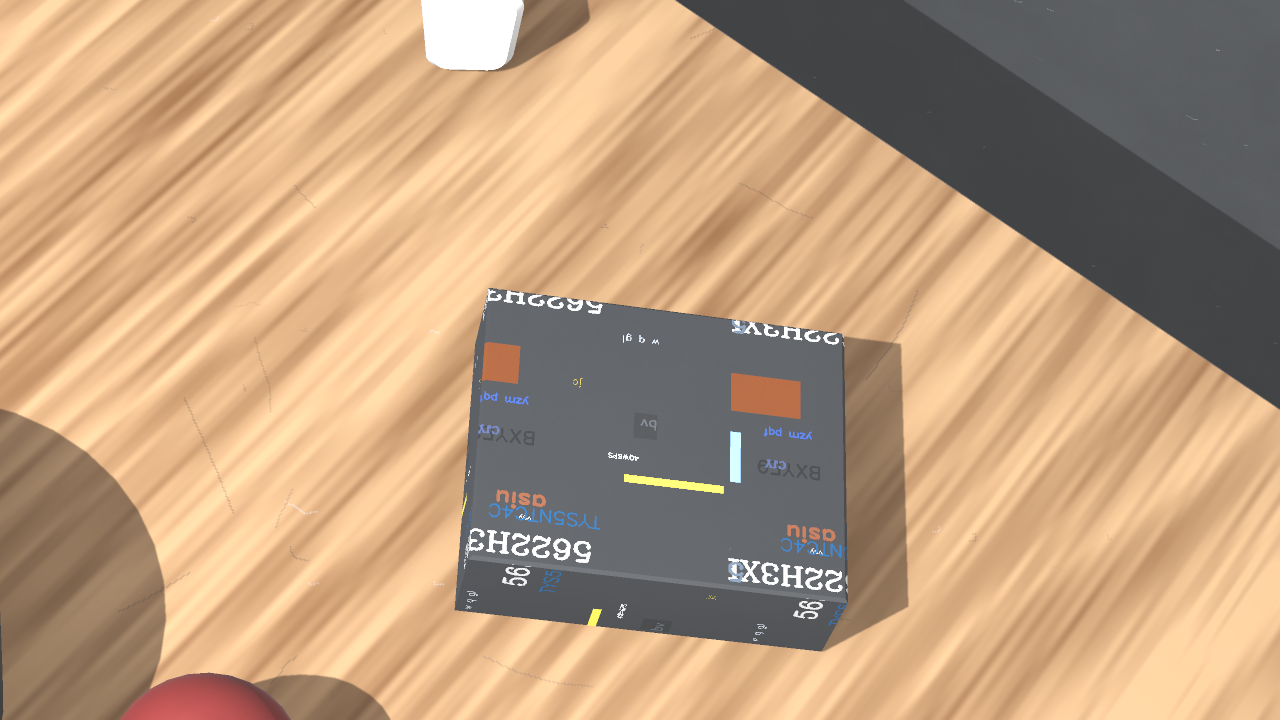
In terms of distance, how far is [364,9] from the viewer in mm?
710

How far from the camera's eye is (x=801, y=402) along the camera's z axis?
2.083 ft

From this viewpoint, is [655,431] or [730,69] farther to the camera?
[730,69]

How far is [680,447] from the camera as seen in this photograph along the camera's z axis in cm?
62.2

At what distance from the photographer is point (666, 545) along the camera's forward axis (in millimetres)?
607

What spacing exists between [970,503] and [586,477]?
107mm

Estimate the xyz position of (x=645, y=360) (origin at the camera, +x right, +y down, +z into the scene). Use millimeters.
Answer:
(1, 0, 633)

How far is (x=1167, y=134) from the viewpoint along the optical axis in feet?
3.667

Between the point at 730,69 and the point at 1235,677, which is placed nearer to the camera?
the point at 1235,677

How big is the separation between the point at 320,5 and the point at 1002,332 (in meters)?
0.201

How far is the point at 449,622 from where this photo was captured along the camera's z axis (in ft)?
2.022

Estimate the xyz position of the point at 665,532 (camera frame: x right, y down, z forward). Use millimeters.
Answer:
(6, 40, 609)

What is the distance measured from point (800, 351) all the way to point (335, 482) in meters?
0.117

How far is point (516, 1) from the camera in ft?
2.240

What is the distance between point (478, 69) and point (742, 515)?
0.520 feet

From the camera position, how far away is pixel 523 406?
620mm

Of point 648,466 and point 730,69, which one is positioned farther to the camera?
point 730,69

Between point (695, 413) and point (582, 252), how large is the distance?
72mm

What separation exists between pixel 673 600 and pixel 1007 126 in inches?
23.83

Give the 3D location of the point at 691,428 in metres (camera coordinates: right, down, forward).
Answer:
(0.012, 0.016, 0.625)

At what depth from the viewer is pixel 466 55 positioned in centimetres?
69.7
